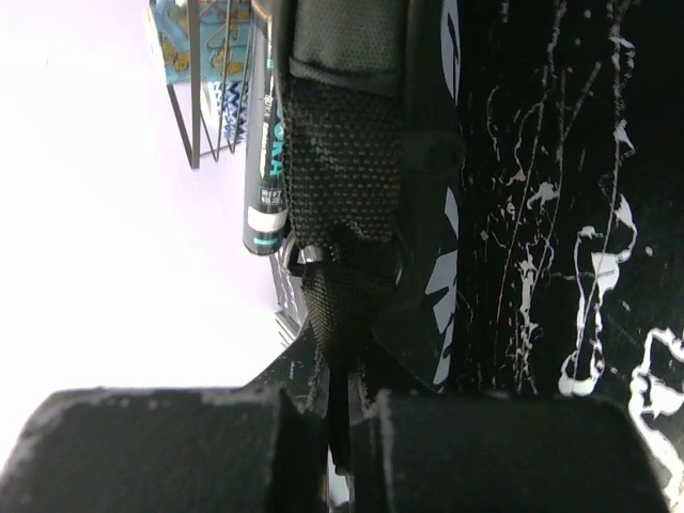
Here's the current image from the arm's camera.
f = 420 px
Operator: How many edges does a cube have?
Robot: 12 edges
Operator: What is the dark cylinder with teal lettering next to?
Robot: It is next to the black woven strap.
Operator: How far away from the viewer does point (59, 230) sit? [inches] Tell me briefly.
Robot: 27.6 inches or so.
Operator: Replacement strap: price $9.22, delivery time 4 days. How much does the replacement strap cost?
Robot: $9.22
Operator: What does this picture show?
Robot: A close-up from a gripper's camera shows a black woven strap, a dark cylinder with teal lettering, a wire rack holding patterned items, and a black surface with white splatter-like markings.
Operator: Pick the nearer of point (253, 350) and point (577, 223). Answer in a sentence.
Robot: Point (577, 223) is in front.
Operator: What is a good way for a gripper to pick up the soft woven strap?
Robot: Pinch it firmly across its width
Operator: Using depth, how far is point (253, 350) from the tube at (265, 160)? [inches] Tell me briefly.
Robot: Best guess: 21.2 inches.
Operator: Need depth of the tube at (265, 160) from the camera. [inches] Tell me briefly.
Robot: Depth: 19.2 inches.
